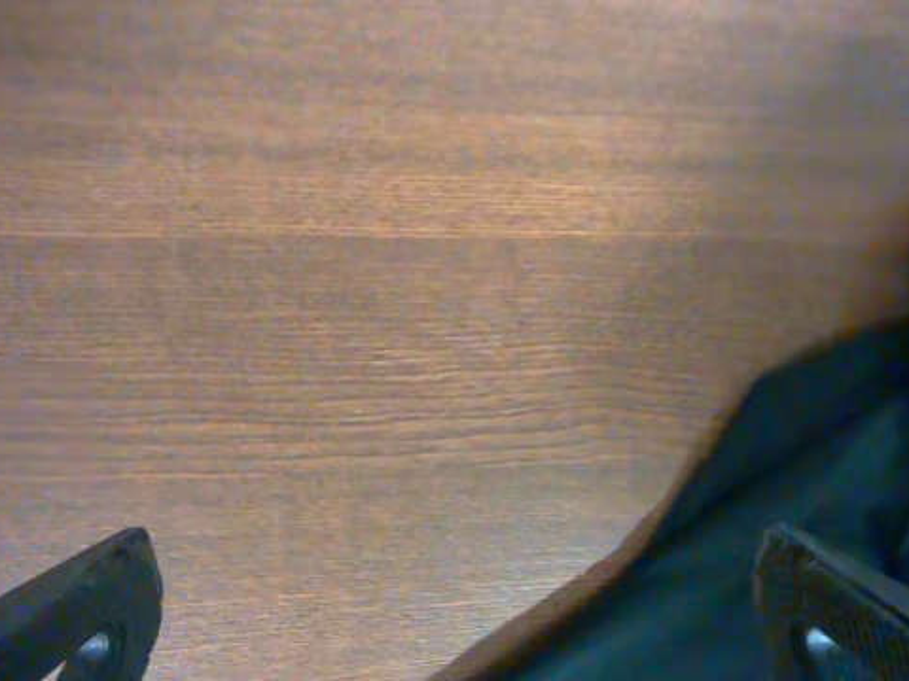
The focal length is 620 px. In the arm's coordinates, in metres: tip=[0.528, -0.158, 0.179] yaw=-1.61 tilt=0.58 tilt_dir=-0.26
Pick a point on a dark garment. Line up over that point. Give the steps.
Dark garment: at (891, 447)
Where the gripper would land: (398, 459)
Gap right in the image ≈ 0.249 m
Gap up in the image ≈ 0.006 m
Image right, in the arm's axes = (cos(yaw), sin(yaw)) = (cos(-1.61), sin(-1.61)) = (-0.039, -0.999)
Image up, in the arm's axes = (-sin(yaw), cos(yaw)) = (0.999, -0.039)
Move = gap right × image right + gap up × image up = 0.249 × (-0.039, -0.999) + 0.006 × (0.999, -0.039) = (-0.004, -0.249) m
Target = tip + move = (0.528, -0.158) + (-0.004, -0.249) = (0.524, -0.407) m
Distance to move = √((-0.004)² + (-0.249)²) = 0.249 m
Lined up already (within 0.02 m)? 0.249 ≥ 0.02, so no
